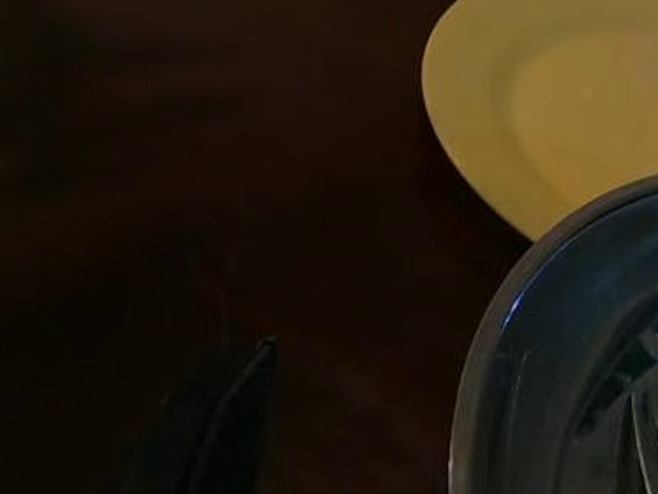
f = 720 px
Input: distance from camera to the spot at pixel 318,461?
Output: approximately 16.7 centimeters
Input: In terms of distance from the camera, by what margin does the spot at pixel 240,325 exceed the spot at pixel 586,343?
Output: approximately 5.6 centimeters
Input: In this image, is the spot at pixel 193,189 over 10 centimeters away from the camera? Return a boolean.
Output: true
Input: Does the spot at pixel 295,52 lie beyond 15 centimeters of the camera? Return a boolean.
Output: true
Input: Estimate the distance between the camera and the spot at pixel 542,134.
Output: approximately 24.3 centimeters
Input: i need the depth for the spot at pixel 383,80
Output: approximately 26.5 centimeters
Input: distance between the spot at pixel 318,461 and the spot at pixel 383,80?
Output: approximately 15.0 centimeters
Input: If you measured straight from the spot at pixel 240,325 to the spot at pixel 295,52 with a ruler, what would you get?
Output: approximately 12.5 centimeters
